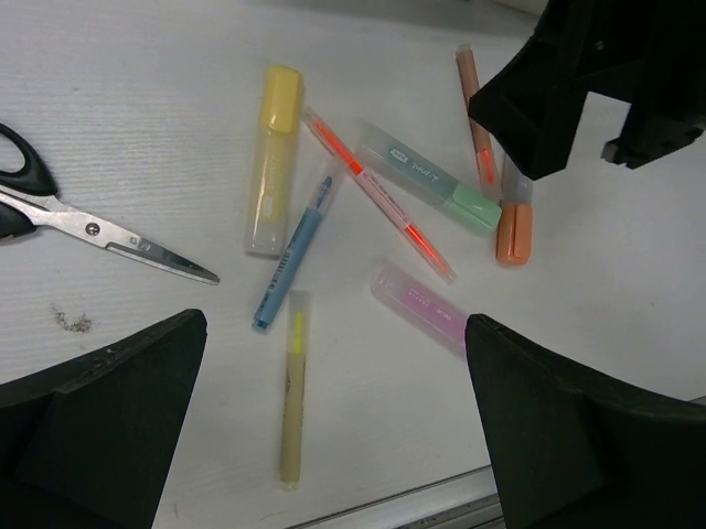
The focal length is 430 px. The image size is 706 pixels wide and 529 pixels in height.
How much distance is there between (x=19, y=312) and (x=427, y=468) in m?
0.260

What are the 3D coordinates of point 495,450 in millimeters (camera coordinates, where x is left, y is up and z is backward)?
(-41, -50, -119)

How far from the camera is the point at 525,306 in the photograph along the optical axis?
0.328 metres

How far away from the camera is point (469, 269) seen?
1.027ft

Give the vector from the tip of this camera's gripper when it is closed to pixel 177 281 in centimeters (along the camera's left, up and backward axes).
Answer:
(9.2, 1.1, -9.6)

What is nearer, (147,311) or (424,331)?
(147,311)

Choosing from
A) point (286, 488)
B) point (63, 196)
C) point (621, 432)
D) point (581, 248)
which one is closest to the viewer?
point (621, 432)

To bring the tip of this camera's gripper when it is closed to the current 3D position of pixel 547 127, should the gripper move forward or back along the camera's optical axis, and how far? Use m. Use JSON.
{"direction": "forward", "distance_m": 0.042}

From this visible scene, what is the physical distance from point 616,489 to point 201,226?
23.3 cm

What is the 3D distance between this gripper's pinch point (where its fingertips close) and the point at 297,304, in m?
0.122

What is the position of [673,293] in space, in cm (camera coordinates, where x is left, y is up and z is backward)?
(-29.5, -2.0, -38.6)

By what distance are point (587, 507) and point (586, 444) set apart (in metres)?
0.012

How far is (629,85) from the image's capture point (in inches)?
7.56

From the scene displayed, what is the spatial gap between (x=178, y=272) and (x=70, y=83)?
0.388 feet

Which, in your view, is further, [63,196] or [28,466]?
[63,196]

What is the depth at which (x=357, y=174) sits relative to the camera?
0.285 metres

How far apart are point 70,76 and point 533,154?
249 millimetres

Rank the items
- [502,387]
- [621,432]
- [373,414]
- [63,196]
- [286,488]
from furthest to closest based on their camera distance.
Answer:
[373,414], [286,488], [63,196], [502,387], [621,432]

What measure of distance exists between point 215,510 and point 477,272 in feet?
0.751

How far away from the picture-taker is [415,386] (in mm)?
292

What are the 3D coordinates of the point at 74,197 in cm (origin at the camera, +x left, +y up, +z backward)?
(14.8, 4.0, -23.0)

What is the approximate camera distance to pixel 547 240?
341 millimetres

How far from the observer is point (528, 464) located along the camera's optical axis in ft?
0.319

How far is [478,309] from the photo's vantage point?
1.029 ft

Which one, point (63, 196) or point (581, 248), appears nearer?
point (63, 196)

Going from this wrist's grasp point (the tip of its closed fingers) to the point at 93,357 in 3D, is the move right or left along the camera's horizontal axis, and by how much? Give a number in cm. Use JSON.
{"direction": "left", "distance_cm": 5.4}

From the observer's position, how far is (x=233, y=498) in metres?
0.248
